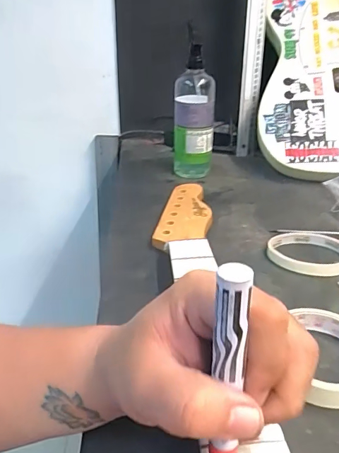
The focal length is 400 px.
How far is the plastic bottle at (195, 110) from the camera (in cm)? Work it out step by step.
Opposite edges: (190, 22), (189, 179)
Physical span ~ 26.0 cm
Apparent span = sqrt((190 - 189)**2 + (179 - 22)**2) = 157 px
Distance from the camera = focal length * physical span / apparent span = 400 * 26.0 / 157 = 66.2 cm
